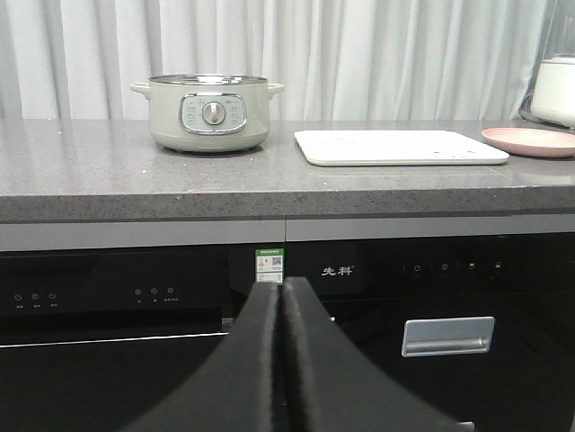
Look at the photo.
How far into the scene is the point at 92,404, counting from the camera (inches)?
Around 29.3 in.
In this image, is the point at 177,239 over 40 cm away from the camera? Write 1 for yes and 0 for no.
1
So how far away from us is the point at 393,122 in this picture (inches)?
I'd say 48.9 in.
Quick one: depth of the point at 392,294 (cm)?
Estimated at 75.0 cm.
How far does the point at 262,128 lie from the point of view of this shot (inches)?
Depth: 34.4 in.
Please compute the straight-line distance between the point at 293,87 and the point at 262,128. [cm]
About 41.7 cm apart.
